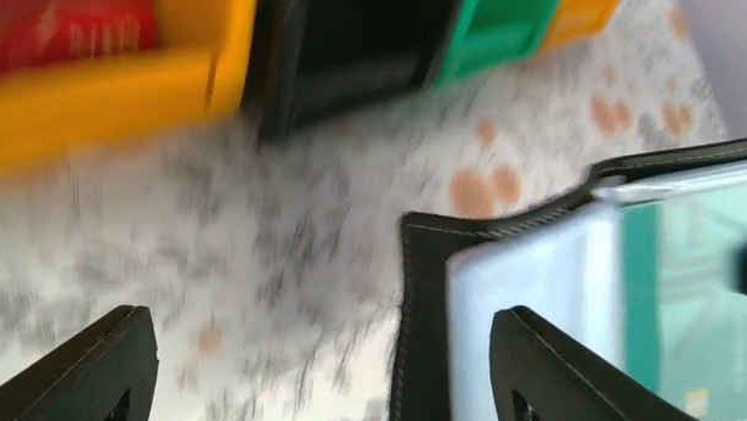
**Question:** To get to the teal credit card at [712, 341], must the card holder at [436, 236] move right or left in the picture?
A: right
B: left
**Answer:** A

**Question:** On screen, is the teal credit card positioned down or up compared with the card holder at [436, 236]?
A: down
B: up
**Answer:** A

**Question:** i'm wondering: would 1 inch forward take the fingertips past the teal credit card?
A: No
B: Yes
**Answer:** A

